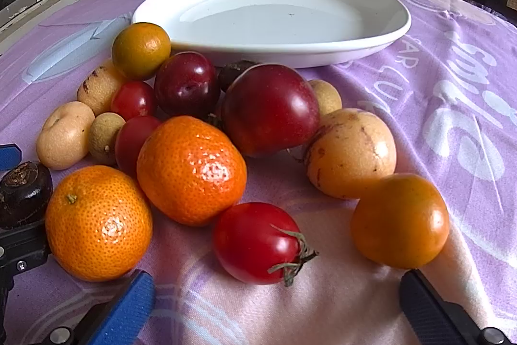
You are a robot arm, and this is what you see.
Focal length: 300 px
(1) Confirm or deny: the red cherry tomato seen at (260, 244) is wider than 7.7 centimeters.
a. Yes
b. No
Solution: b.
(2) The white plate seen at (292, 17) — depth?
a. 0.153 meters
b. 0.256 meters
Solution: b.
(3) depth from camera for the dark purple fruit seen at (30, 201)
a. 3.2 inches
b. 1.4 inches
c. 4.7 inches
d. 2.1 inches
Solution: c.
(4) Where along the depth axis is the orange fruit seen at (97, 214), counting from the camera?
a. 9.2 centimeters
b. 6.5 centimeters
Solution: a.
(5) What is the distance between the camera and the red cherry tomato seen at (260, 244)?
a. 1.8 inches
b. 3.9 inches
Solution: b.
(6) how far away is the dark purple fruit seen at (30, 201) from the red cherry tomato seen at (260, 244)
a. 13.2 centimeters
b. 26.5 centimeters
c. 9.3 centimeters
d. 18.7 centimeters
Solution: a.
